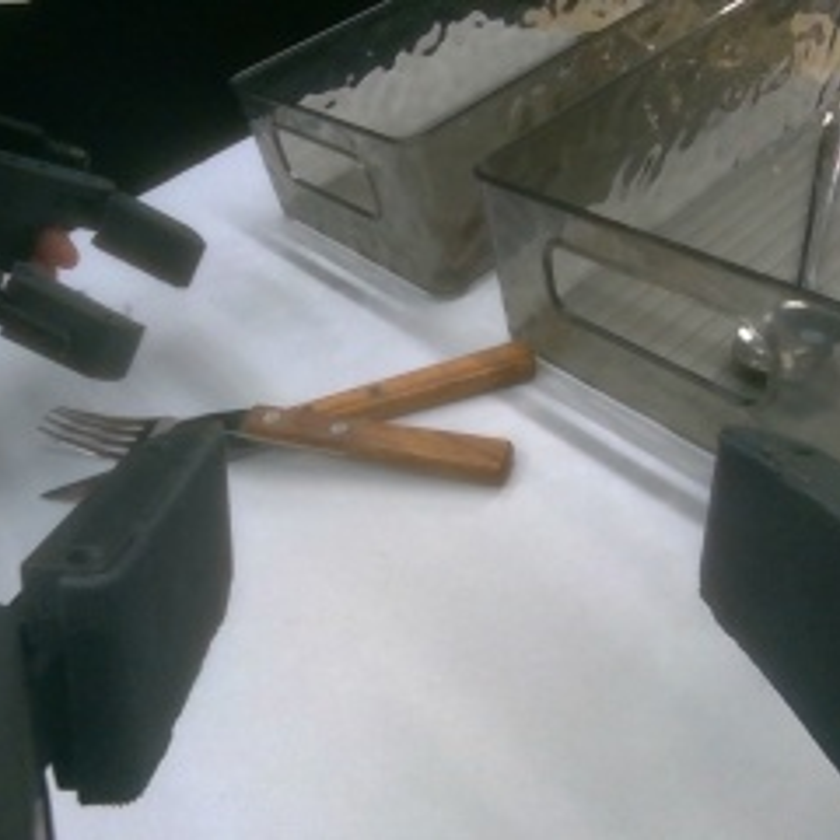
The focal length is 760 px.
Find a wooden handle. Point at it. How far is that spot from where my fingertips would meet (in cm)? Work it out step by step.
Where the fingertips would meet: at (457, 479), depth ≈ 11.2 cm
Wooden handle: at (428, 449), depth ≈ 26.1 cm
Ahead = object depth − fingertip depth = 26.1 − 11.2 = 14.9 cm
Right of the fingertips ≈ 0.2 cm
Down from the fingertips ≈ 0.1 cm
Straight-line distance = √(ahead² + right² + down²) = √(14.9² + 0.2² + 0.1²) = 14.9 cm
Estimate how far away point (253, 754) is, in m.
0.213
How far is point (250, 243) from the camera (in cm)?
41.6
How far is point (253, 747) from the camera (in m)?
0.215
